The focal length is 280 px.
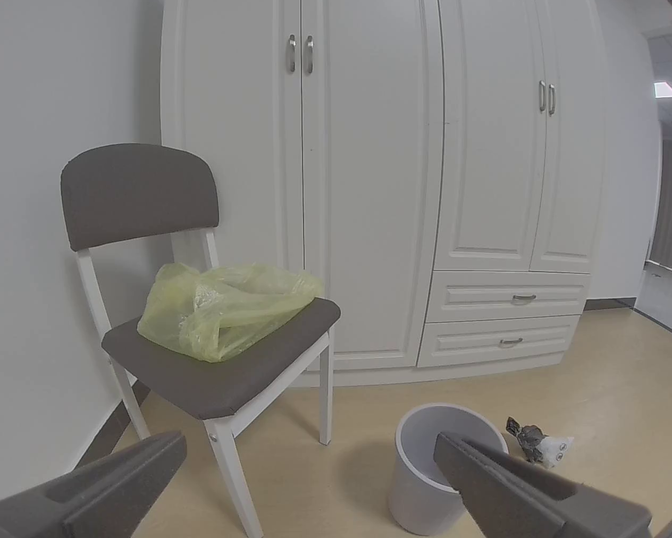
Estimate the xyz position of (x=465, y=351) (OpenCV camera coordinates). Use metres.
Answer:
(0.493, 0.299, 0.960)

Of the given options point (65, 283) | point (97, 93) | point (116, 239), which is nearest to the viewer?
point (116, 239)

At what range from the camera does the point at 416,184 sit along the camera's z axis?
77.6cm

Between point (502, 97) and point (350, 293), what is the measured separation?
0.785 meters

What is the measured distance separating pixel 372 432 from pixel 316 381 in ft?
0.913

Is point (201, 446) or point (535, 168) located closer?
point (201, 446)

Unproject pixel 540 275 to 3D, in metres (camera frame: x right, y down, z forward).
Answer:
(0.764, 0.007, 0.908)

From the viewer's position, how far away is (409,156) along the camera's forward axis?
2.467ft

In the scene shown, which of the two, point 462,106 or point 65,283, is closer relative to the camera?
point 65,283

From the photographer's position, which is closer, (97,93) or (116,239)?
(116,239)

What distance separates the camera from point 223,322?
34.4 cm

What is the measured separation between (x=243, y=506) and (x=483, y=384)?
38.06 inches

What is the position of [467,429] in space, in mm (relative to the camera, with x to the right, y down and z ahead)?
(304, 350, 528)

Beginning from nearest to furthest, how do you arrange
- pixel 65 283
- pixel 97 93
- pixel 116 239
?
pixel 116 239
pixel 65 283
pixel 97 93

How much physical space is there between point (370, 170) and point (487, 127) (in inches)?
15.69

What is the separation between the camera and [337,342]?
89.9cm

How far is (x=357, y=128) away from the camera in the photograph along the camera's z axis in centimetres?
71.6

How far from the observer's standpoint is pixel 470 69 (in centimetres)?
69.3

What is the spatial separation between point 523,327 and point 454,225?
21.08 inches

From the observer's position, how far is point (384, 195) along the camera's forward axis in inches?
30.53

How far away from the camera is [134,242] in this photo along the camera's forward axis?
0.819 meters

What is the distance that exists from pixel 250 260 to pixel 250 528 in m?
0.673

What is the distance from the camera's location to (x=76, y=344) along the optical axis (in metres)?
0.516
